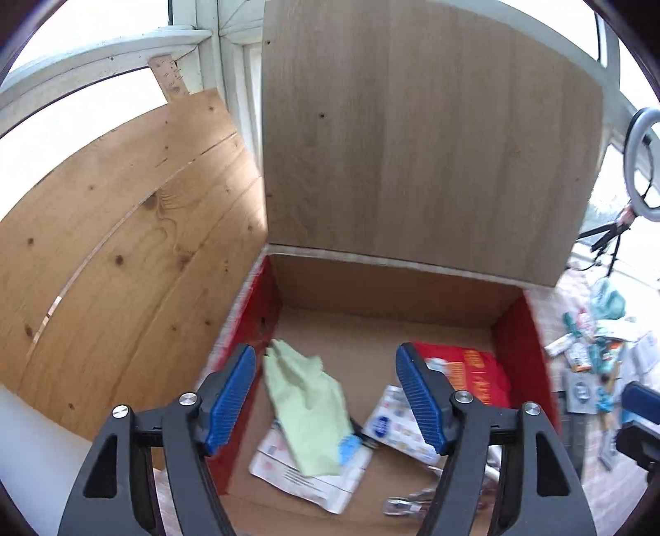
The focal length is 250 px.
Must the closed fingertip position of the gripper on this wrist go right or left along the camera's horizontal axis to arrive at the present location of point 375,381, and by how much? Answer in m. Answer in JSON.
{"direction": "right", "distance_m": 0.052}

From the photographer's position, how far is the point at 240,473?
0.179 metres

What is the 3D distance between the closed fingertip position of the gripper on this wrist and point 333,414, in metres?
0.126

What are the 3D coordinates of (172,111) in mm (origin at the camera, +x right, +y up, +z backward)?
(-183, 201, -212)

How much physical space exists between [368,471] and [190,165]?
0.379 meters

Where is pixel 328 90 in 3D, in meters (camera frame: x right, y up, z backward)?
(0.003, 0.237, -0.256)

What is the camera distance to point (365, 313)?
0.983 ft

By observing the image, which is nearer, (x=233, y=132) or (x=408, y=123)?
(x=408, y=123)

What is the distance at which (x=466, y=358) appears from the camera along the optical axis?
220 millimetres

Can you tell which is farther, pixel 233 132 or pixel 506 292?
pixel 233 132

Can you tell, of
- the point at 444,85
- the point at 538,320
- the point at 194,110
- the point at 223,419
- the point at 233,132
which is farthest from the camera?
the point at 233,132

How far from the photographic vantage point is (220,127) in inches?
11.76

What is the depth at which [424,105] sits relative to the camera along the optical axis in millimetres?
243

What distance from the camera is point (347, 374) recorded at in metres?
0.255

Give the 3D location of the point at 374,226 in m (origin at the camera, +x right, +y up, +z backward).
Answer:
(0.070, 0.075, -0.355)

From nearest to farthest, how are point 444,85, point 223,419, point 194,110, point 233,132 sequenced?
point 223,419 < point 444,85 < point 194,110 < point 233,132

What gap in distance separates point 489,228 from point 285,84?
0.350m

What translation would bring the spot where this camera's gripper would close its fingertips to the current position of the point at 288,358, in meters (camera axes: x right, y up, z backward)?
(-0.038, -0.049, -0.125)

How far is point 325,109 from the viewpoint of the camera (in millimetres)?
271

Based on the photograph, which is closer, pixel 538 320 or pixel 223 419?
pixel 223 419

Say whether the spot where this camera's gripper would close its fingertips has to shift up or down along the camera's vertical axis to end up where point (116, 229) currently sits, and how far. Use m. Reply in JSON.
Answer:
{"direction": "up", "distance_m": 0.078}

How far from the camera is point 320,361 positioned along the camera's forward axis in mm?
259

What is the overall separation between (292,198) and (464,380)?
317 millimetres

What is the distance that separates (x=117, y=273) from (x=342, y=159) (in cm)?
29.0

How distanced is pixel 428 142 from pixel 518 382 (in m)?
0.303

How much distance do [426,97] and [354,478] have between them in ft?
1.369

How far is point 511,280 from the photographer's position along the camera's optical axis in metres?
0.349
